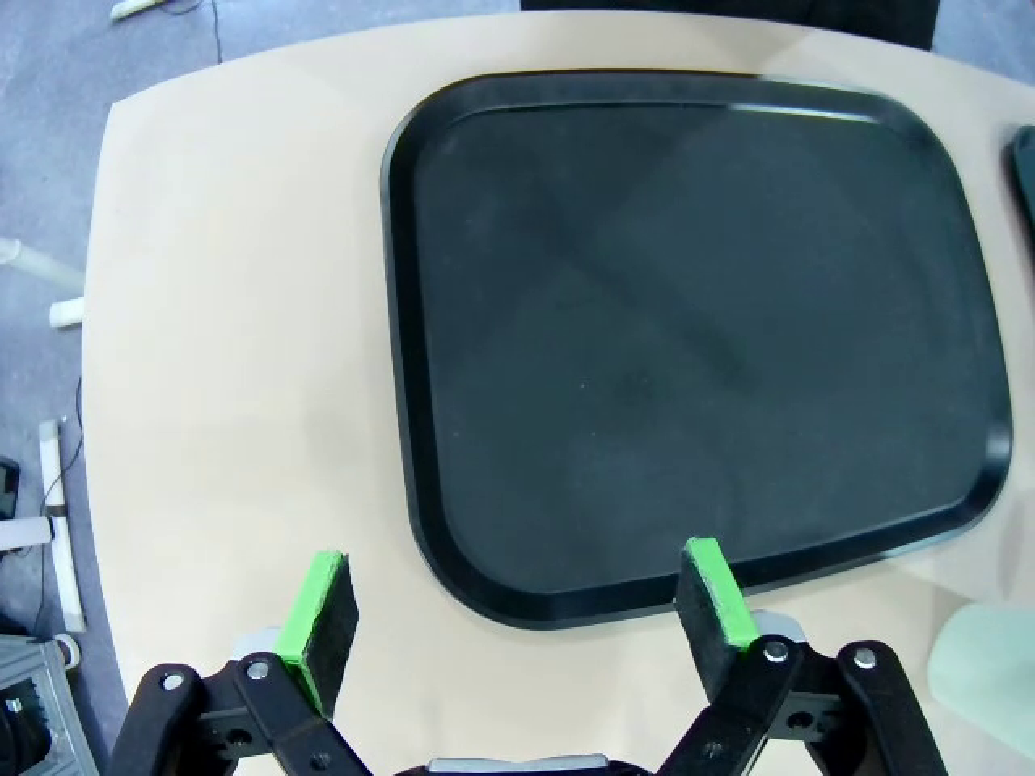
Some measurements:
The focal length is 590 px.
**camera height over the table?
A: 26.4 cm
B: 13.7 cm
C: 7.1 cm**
A

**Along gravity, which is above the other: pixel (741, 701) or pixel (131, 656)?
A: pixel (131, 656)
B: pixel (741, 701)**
B

